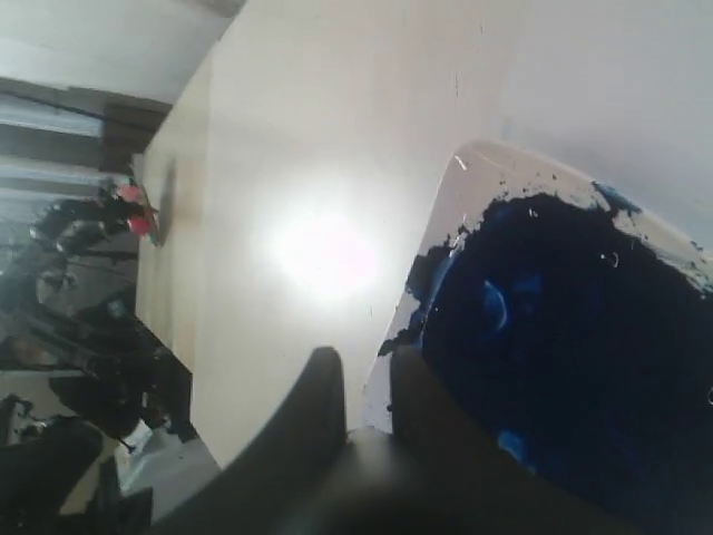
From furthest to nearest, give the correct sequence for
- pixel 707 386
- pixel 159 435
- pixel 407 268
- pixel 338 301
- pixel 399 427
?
pixel 159 435, pixel 338 301, pixel 407 268, pixel 707 386, pixel 399 427

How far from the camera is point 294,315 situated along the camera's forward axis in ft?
2.107

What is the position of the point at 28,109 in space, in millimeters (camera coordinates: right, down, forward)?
(-1620, -666, 2746)

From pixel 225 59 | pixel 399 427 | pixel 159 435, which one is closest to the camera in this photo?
pixel 399 427

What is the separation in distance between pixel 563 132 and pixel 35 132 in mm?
3364

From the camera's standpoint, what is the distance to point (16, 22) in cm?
151.8

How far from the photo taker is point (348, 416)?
1.615ft

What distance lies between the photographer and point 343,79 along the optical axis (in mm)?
565

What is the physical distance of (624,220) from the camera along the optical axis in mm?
238

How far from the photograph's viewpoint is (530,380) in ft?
0.949

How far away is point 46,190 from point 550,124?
335.8cm

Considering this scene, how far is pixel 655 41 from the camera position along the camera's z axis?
0.250 metres

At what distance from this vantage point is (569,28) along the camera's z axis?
0.972ft

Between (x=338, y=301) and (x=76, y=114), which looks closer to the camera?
(x=338, y=301)

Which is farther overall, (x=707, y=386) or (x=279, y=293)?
(x=279, y=293)

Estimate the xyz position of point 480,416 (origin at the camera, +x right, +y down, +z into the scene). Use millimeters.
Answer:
(73, 100, 320)

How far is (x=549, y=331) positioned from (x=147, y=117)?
10.322 feet

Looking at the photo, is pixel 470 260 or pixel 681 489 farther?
pixel 470 260

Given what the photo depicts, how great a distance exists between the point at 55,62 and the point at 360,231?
1782mm

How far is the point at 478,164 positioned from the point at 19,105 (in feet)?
9.763

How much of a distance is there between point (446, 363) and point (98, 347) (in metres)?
1.494

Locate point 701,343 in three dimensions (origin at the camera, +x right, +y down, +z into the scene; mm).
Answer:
(131, 38, 209)

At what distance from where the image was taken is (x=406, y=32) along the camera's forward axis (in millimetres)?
455
